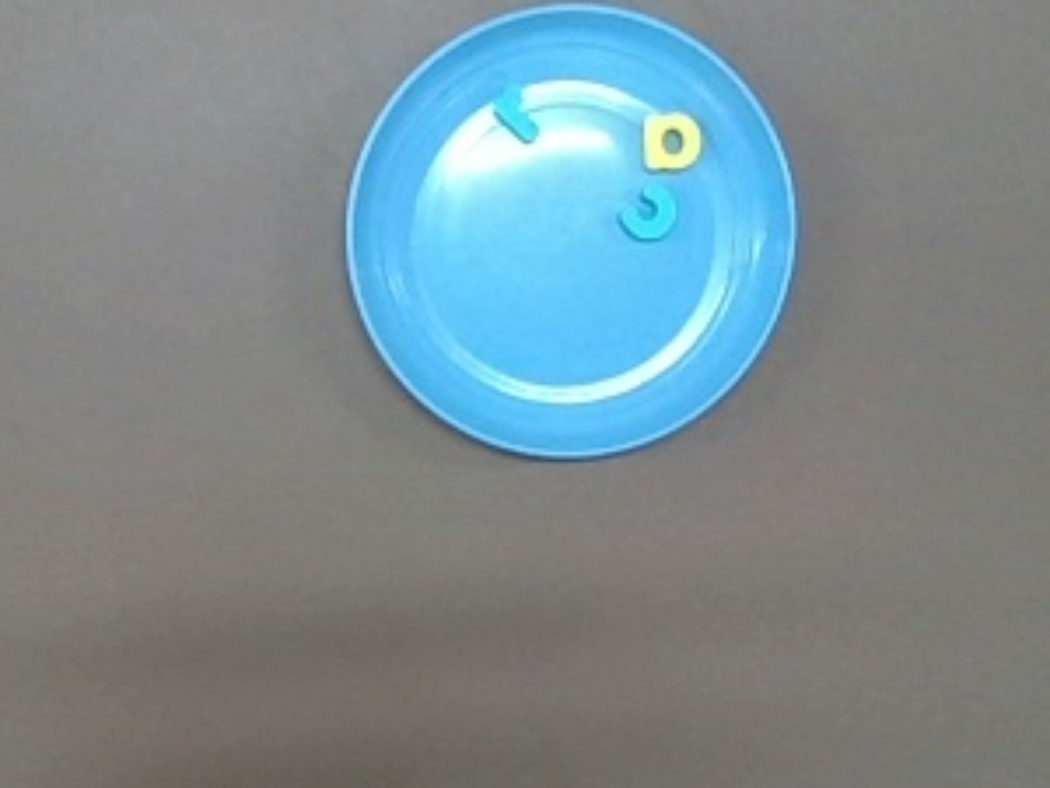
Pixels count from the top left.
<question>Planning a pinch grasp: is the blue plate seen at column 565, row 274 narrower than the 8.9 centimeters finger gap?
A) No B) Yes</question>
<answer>A</answer>
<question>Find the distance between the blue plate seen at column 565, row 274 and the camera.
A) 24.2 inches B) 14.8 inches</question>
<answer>A</answer>
